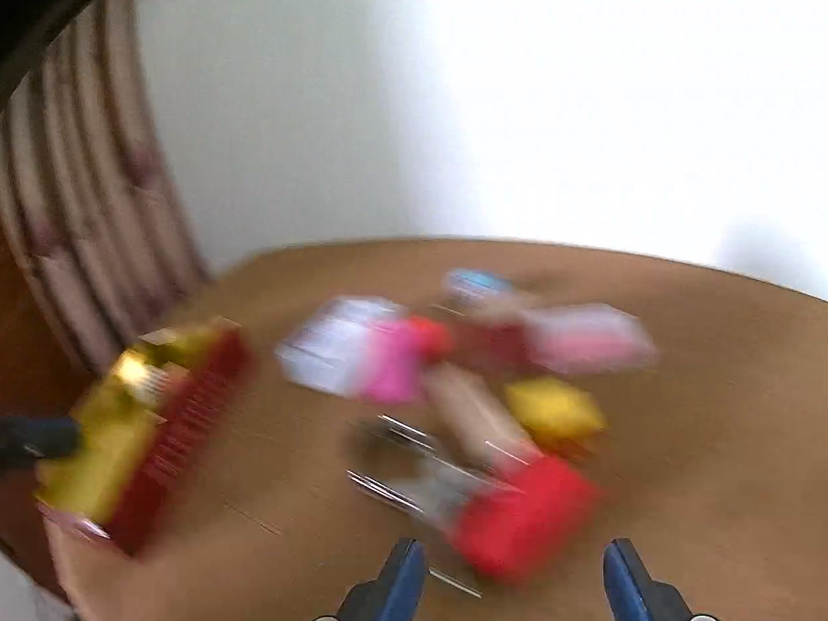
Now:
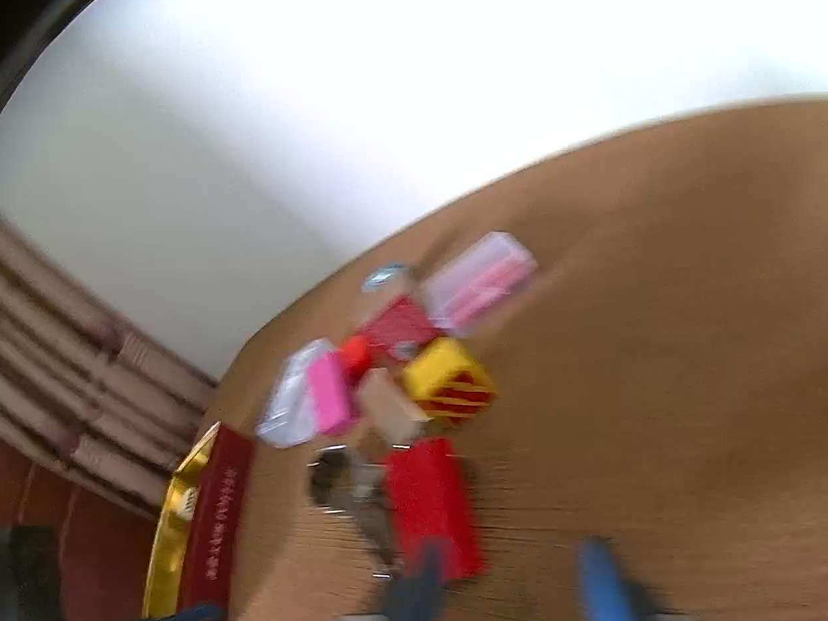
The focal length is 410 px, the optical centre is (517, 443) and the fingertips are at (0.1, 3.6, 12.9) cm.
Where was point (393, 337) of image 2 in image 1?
[485, 347]
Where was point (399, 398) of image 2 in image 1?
[487, 409]
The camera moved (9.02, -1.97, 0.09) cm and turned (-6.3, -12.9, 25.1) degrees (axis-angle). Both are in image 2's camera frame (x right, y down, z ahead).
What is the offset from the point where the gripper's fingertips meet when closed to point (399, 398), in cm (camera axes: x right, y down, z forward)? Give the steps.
Same point in image 1: (487, 409)
Lens distortion: small
Without the rotation = (487, 409) rotated by (6.3, 12.9, -25.1) degrees = (555, 360)
Parallax in x = 555 − 399 = 156 px
Pixels from centre = 555 − 517 = 38 px
Depth = (focal length × move right − pixels from centre × move ahead) / parallax = (410 × 9.02 − 38 × 0.09) / 156 = (3698.2 − 3.42) / 156 = 3694.78 / 156 = 23.7 cm
Right of the camera ≈ -7.1 cm
Down from the camera ≈ -2.7 cm
From the fingertips = (right, down, depth) − fingertips = (-7.1, -2.7, 23.7) − (0.1, 3.6, 12.9) = (-7.2, -6.3, 10.8) cm
Would closing now pinch that exact spot? no
